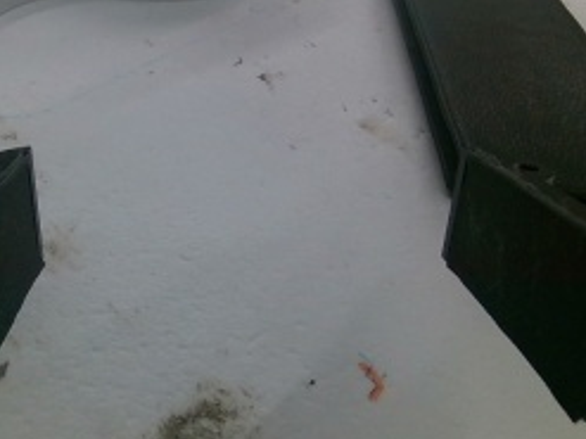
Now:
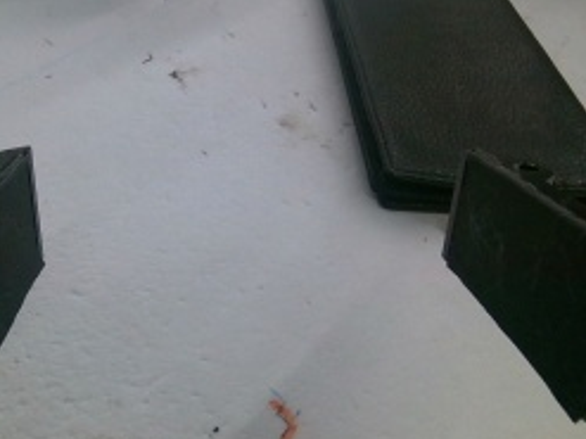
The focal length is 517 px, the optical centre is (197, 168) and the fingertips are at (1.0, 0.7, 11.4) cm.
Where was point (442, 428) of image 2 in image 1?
[517, 401]
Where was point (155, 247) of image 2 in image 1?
[252, 226]
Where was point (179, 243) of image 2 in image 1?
[273, 223]
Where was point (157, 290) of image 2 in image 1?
[256, 262]
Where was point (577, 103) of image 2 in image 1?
out of view
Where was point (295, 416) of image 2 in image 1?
[382, 378]
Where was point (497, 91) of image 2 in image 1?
[568, 106]
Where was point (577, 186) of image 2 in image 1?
out of view
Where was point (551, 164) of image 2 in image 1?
out of view
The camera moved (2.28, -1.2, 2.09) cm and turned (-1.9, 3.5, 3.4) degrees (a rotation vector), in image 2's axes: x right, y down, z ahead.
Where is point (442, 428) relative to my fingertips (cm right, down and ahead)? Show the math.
Match in image 1: (517, 401)
Lens distortion: small
With the camera's turn undone = (517, 401) rotated by (1.9, -3.5, -3.4) degrees = (483, 356)
Disparity in y = 356 - 428 = -72 px
Pixels from centre = 356 - 168 = 188 px
Depth = (focal length * move down - pixels from centre * move ahead) / disparity = (517 * (-1.2) - 188 * 2.09) / (-72) = (-620.4 - 392.92) / (-72) = -1013.32 / (-72) = 14.1 cm
Right of the camera = (x - centre x) * depth / focal length = (442 - 197) * 14.1 / 517 = 6.7 cm
Down from the camera = (y - centre y) * depth / focal length = (428 - 168) * 14.1 / 517 = 7.1 cm
Offset = (right, down, depth) - fingertips = (6.7, 7.1, 14.1) - (1.0, 0.7, 11.4) = (5.7, 6.4, 2.7) cm
Would the fingertips close on that exact spot? no
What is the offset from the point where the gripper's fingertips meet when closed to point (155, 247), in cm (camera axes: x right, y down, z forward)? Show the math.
Match in image 1: (252, 226)
Lens distortion: small
With the camera's turn undone = (252, 226) rotated by (1.9, -3.5, -3.4) degrees = (223, 206)
Disparity in x = 223 - 155 = 68 px
Pixels from centre = 223 - 197 = 26 px
Depth = (focal length * move right - pixels from centre * move ahead) / disparity = (517 * 2.28 - 26 * 2.09) / 68 = (1178.76 - 54.34) / 68 = 1124.42 / 68 = 16.5 cm
Right of the camera = (x - centre x) * depth / focal length = (155 - 197) * 16.5 / 517 = -1.3 cm
Down from the camera = (y - centre y) * depth / focal length = (247 - 168) * 16.5 / 517 = 2.5 cm
Offset = (right, down, depth) - fingertips = (-1.3, 2.5, 16.5) - (1.0, 0.7, 11.4) = (-2.3, 1.8, 5.1) cm
Would the fingertips close on that exact spot? no
